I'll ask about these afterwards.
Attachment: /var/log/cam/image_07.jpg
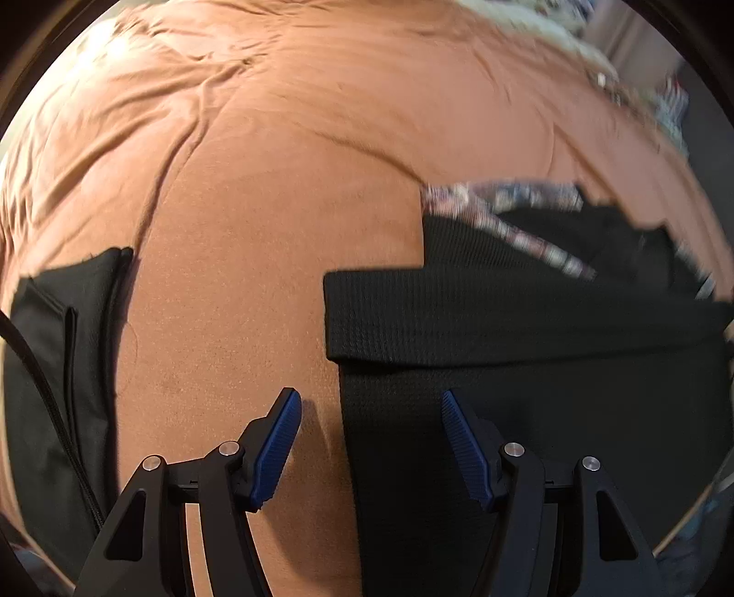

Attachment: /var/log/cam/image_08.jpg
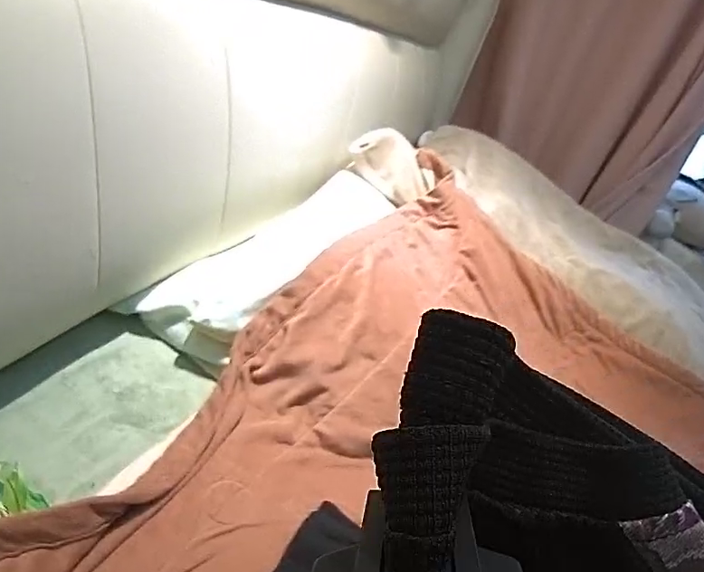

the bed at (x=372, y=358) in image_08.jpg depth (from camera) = 0.621 m
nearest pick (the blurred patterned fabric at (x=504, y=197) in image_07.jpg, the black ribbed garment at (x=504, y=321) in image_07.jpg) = the black ribbed garment
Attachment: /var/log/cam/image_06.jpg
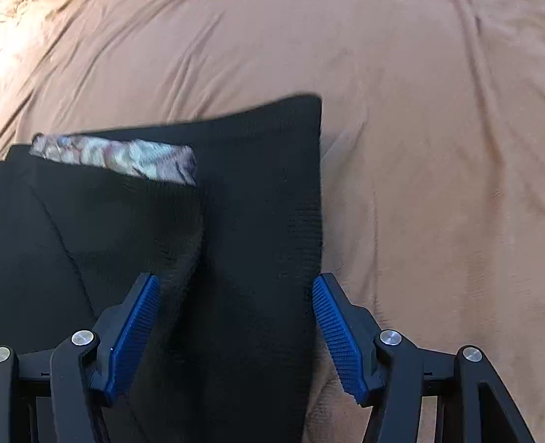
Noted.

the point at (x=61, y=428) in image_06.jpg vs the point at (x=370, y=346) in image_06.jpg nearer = the point at (x=61, y=428) in image_06.jpg
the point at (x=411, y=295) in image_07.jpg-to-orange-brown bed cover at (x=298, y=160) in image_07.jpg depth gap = 0.047 m
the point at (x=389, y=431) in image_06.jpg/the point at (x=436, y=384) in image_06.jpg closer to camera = the point at (x=389, y=431) in image_06.jpg
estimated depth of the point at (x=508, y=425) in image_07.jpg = 0.123 m
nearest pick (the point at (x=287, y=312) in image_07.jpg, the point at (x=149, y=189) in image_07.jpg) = the point at (x=287, y=312) in image_07.jpg
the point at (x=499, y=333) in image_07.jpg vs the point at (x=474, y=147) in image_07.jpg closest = the point at (x=499, y=333) in image_07.jpg
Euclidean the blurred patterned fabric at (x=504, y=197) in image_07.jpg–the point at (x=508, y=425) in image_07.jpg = 0.152 m
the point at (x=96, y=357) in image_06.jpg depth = 0.069 m
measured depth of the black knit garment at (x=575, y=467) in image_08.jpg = 0.126 m
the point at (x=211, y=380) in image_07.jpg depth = 0.131 m
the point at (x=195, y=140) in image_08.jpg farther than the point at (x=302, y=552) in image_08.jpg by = 0.170 m
